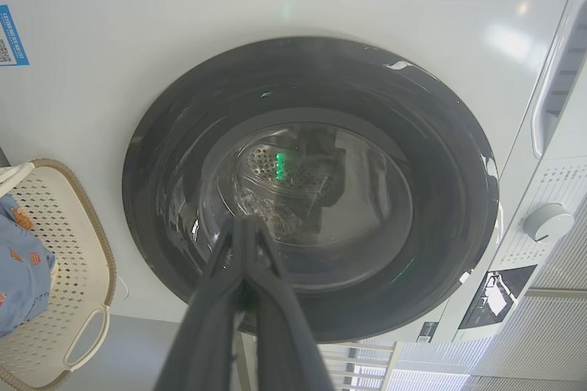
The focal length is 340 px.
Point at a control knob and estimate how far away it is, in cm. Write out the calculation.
Position in the image: (548, 222)
Opposite edges: (532, 238), (563, 207)
Apparent size = √((563 - 532)² + (238 - 207)²) = 44 px
Real size ≈ 4.9 cm
Depth = focal length · real size / apparent size = 340 · 4.9 / 44 = 37.9 cm
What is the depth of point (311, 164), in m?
0.459
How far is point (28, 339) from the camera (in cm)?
47.5
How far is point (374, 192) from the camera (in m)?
0.451
